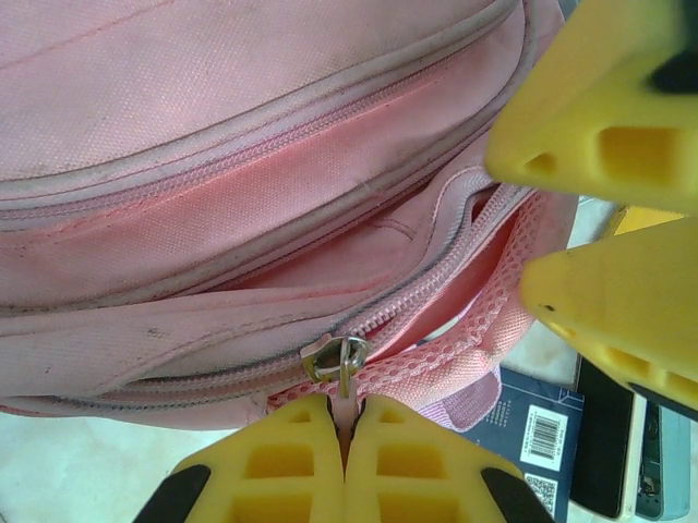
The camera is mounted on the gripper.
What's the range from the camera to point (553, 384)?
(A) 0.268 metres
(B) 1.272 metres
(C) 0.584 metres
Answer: (A)
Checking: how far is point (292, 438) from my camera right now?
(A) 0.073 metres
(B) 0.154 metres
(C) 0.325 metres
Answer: (A)
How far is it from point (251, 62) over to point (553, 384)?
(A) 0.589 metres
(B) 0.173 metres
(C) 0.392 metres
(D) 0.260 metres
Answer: (D)
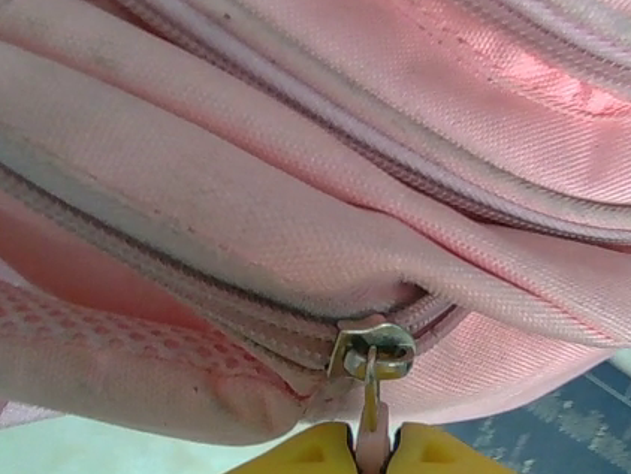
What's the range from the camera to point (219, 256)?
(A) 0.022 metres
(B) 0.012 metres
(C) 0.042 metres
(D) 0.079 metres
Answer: (D)
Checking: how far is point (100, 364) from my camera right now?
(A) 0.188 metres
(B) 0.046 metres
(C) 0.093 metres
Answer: (C)
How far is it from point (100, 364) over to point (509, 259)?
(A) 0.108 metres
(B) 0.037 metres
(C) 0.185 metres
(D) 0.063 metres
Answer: (D)
